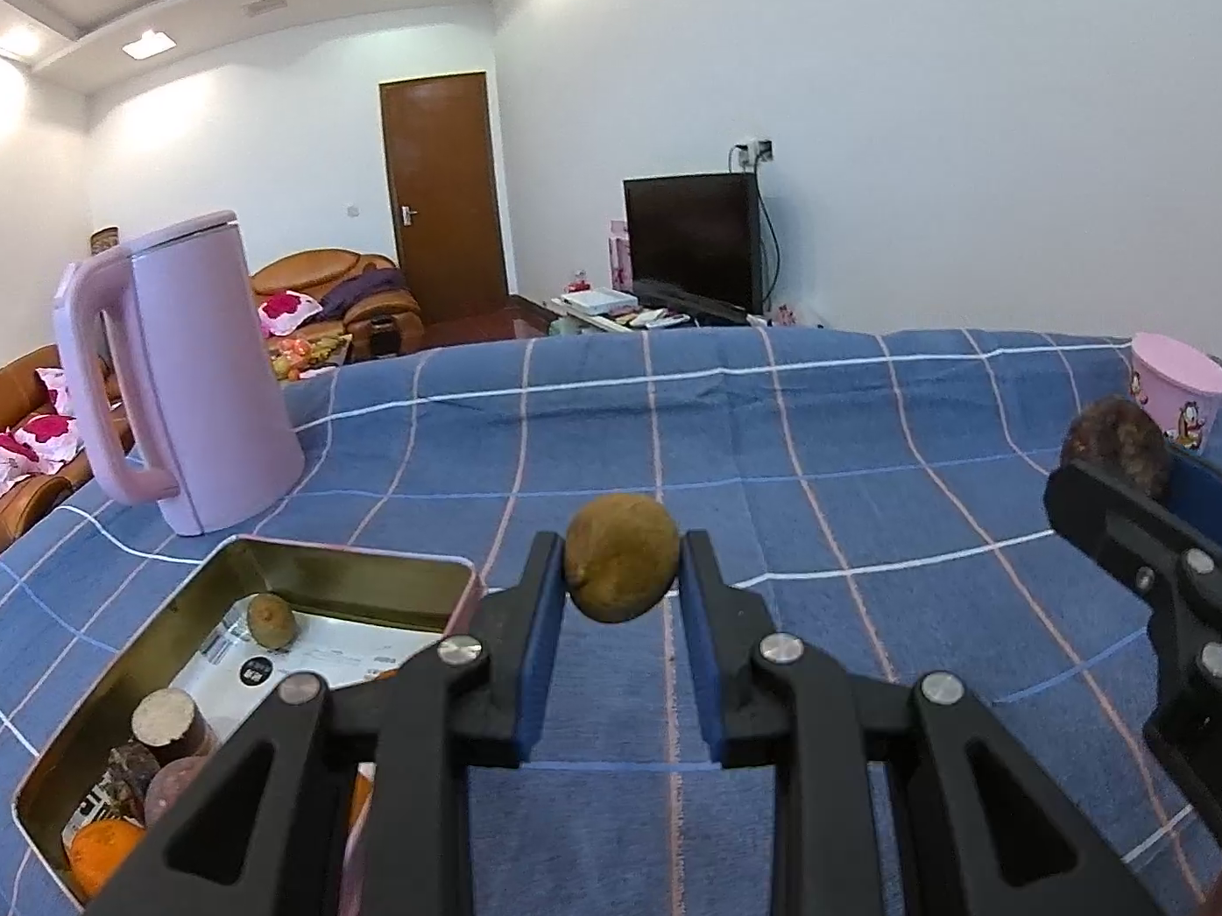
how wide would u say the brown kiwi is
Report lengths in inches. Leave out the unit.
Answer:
1.0
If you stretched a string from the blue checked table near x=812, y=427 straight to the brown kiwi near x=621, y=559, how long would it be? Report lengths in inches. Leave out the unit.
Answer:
10.8
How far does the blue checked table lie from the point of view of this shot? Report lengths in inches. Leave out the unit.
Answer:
13.7
